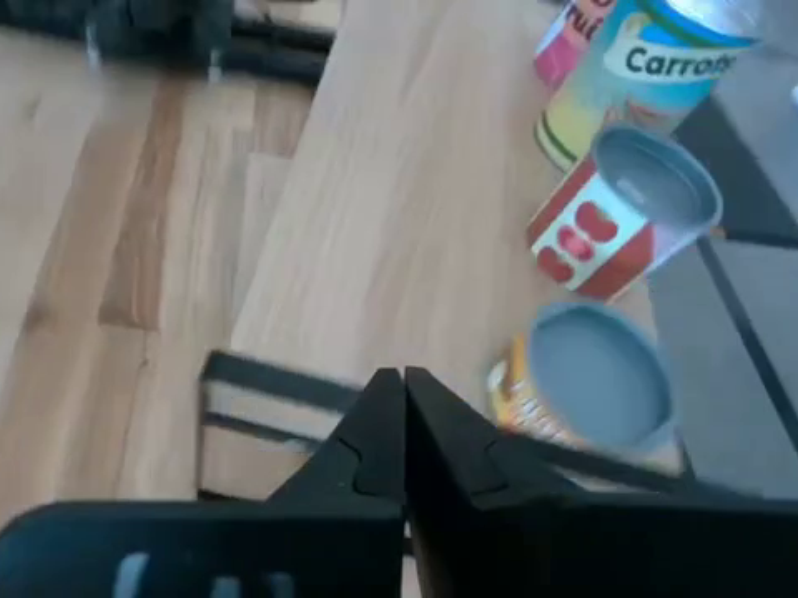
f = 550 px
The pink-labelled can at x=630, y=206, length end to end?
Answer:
The span of the pink-labelled can at x=630, y=206 along its longest direction is 8.0 cm.
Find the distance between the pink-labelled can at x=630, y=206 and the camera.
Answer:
The depth at the pink-labelled can at x=630, y=206 is 22.1 cm.
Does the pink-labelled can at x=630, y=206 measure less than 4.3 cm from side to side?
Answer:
no
